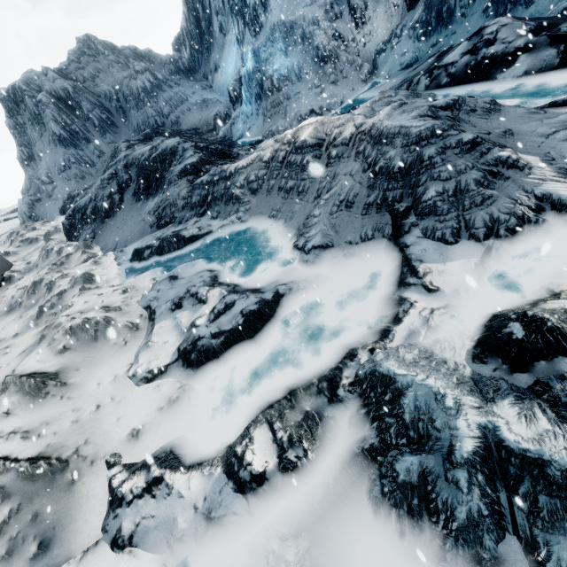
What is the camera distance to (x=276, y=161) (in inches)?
412

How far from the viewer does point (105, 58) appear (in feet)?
97.2

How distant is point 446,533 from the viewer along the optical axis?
283 cm

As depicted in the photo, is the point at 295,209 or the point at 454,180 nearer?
the point at 454,180

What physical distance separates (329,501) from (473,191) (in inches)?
229

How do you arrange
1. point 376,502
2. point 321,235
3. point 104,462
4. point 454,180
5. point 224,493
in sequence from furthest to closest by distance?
point 321,235 > point 454,180 > point 104,462 > point 224,493 > point 376,502

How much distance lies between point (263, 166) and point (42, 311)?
9.41 metres

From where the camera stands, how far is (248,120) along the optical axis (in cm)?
2023

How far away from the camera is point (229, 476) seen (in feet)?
13.1

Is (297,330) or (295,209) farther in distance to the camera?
(295,209)

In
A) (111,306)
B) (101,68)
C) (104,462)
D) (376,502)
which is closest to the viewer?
(376,502)

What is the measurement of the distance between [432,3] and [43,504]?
23.0m

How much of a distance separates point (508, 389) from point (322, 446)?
2.42m

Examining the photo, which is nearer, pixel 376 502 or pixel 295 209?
pixel 376 502

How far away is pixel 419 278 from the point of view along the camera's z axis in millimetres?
5031

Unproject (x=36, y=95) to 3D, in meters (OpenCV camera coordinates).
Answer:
(-23.69, -18.07, 27.22)

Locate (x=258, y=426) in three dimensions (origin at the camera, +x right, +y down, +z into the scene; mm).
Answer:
(-377, 2137, 4234)

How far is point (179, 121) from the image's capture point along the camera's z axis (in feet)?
90.3

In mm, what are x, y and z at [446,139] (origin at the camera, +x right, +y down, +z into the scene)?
(3492, -3092, 6090)

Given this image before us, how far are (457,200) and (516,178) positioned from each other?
1120 mm

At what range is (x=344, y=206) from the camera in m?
7.26

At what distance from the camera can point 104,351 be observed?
24.0 ft

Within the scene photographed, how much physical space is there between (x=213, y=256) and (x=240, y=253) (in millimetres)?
1265
